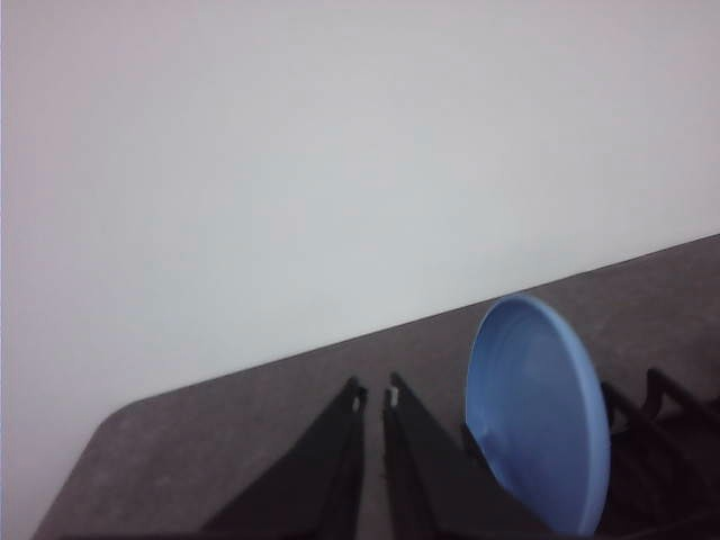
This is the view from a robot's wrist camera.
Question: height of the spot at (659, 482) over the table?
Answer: Its height is 1.0in.

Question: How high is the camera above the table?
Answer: The camera is at 14.7in.

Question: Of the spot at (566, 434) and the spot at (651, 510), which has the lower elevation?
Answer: The spot at (651, 510) is lower.

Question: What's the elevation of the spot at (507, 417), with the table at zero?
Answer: Its height is 2.7in.

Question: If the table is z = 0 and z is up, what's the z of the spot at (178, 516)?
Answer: Its height is 0.0in.

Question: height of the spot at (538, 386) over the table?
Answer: Its height is 4.7in.

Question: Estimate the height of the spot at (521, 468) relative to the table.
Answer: It's 1.8in up.

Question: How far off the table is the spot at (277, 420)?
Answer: It's 0.0in up.

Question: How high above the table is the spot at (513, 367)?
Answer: Its height is 4.4in.

